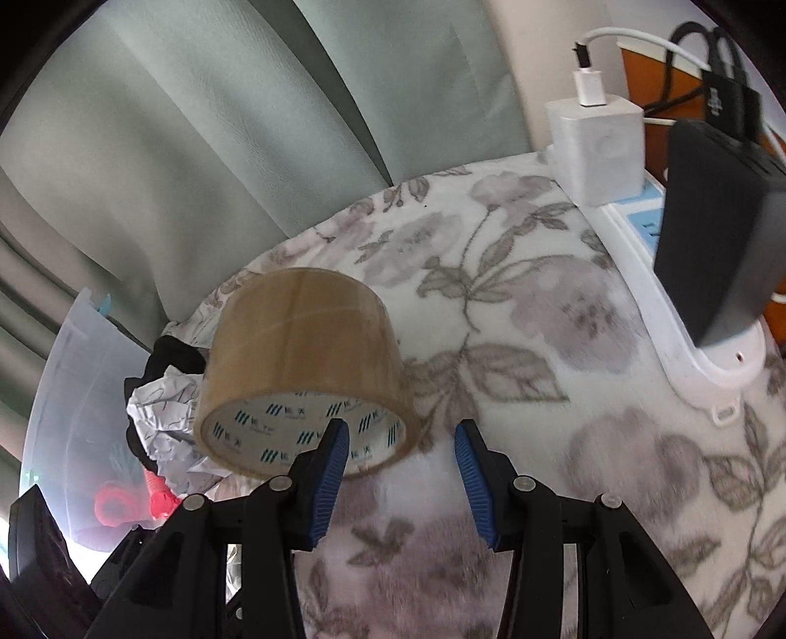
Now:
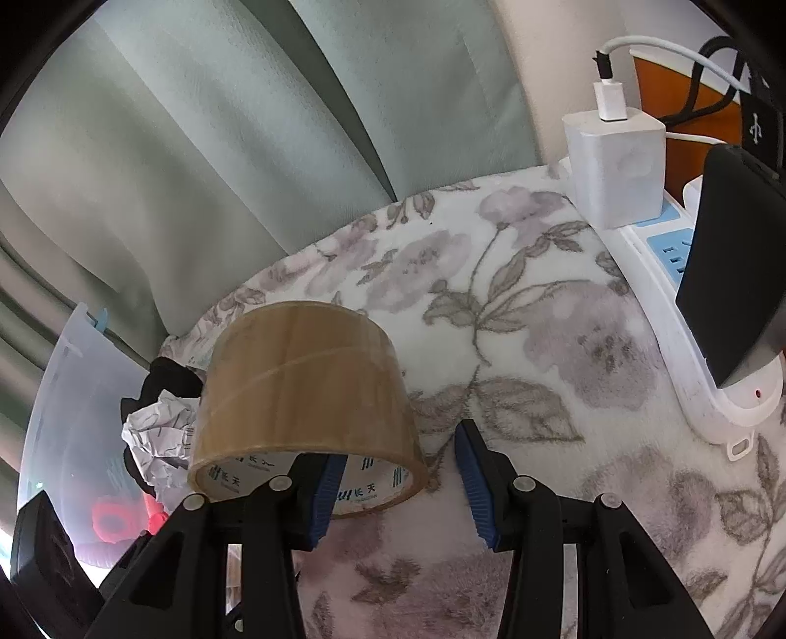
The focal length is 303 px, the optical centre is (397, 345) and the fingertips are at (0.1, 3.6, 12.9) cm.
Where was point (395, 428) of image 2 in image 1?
[390, 381]
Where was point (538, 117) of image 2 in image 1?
[528, 107]
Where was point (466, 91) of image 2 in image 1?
[458, 83]
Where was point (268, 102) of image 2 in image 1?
[271, 94]
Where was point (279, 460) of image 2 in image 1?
[281, 427]
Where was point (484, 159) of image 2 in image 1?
[476, 146]
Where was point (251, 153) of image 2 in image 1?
[254, 142]
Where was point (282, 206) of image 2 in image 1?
[283, 193]
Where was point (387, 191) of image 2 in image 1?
[384, 178]
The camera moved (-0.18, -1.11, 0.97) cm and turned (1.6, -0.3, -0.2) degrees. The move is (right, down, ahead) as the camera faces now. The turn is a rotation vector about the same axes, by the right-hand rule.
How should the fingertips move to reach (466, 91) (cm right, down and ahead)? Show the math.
Match in image 1: (458, 83)
Lens distortion: too large to triangulate
Depth by eye ≈ 15.0 cm
Right of the camera ≈ 4.8 cm
Down from the camera ≈ -17.5 cm
From the fingertips = (right, down, depth) − fingertips = (4.8, -17.5, 15.0) − (0.1, 3.6, 12.9) = (4.7, -21.1, 2.1) cm
Between the fingers? no
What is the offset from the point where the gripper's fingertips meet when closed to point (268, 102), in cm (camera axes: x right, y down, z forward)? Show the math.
Match in image 1: (271, 94)
Lens distortion: too large to triangulate
Depth by eye ≈ 13.1 cm
Right of the camera ≈ -8.1 cm
Down from the camera ≈ -15.2 cm
From the fingertips = (right, down, depth) − fingertips = (-8.1, -15.2, 13.1) − (0.1, 3.6, 12.9) = (-8.2, -18.8, 0.2) cm
Between the fingers? no
